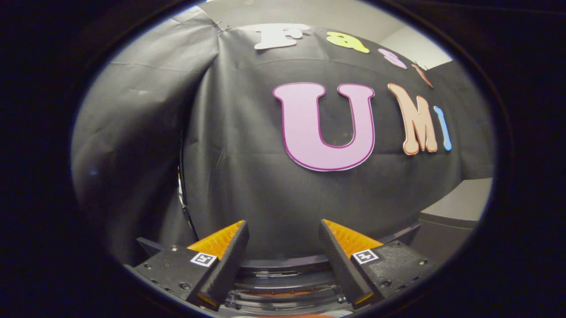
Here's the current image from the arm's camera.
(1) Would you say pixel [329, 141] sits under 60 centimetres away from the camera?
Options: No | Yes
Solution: Yes
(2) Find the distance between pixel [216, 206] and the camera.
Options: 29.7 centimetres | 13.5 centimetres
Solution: 29.7 centimetres
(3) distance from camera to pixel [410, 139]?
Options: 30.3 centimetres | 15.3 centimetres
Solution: 30.3 centimetres
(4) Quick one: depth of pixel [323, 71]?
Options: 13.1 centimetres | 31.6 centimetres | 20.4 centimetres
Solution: 31.6 centimetres
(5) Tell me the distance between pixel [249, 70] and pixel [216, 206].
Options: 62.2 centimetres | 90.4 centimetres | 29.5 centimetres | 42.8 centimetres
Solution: 42.8 centimetres
